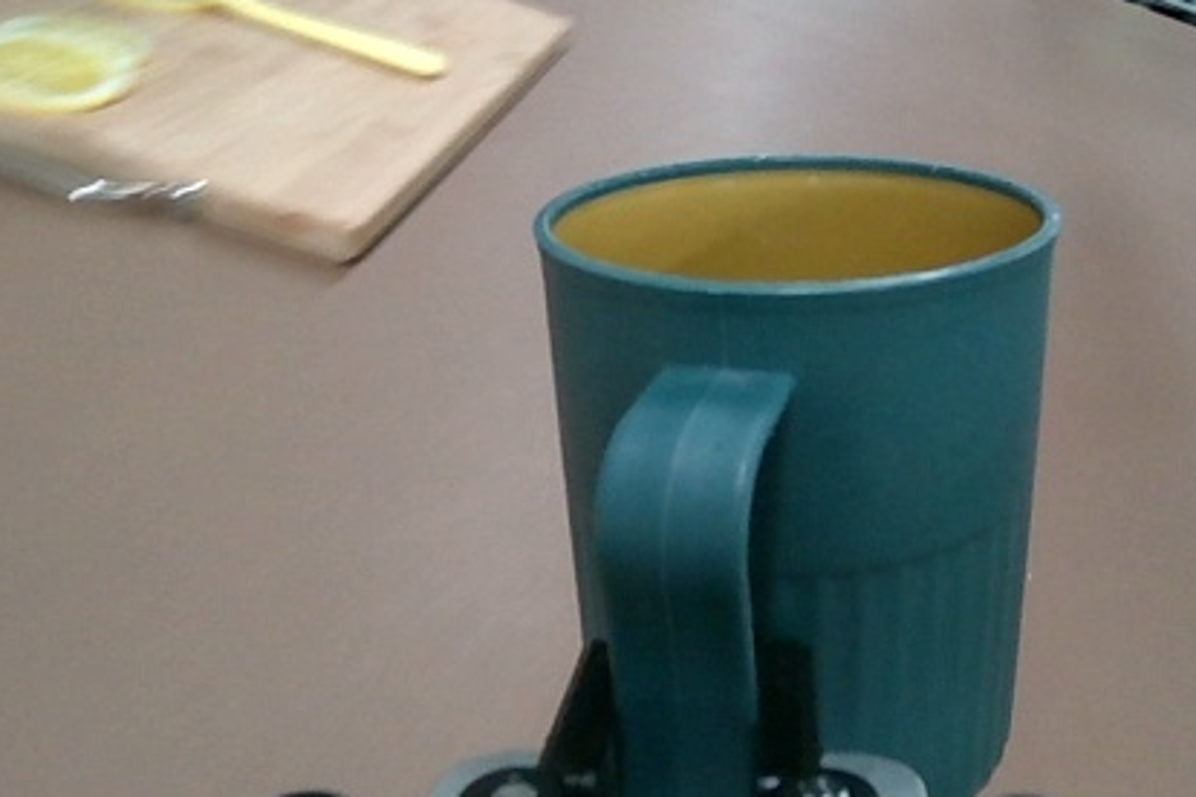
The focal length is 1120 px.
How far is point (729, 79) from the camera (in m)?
0.773
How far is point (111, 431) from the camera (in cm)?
33.0
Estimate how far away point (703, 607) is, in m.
0.125
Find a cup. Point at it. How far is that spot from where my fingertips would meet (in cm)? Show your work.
Where the fingertips would meet: pixel (692, 707), depth ~ 16.4 cm
Cup: pixel (795, 342), depth ~ 13.6 cm
Forward = object depth - fingertip depth = 13.6 - 16.4 = -2.8 cm
Right of the fingertips ~ 1.4 cm
Down from the fingertips ~ -5.5 cm
Straight-line distance = sqrt(forward**2 + right**2 + down**2) = sqrt((-2.8)**2 + 1.4**2 + (-5.5)**2) = 6.3 cm
